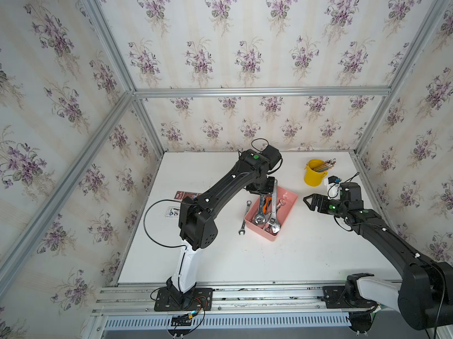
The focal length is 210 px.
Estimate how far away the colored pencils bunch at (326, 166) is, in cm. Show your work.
Real span ≈ 9.9 cm
Opposite edges: (317, 171), (335, 160)
Span in pixels = sqrt((335 - 317)^2 + (171 - 160)^2) = 21 px
Depth = focal length * real span / span in pixels = 210 * 9.9 / 21 = 99.0 cm
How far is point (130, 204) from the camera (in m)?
0.97
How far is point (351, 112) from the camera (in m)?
1.09
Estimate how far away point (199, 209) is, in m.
0.54
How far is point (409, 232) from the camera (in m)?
0.90
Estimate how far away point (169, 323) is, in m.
0.71
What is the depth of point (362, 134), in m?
1.18
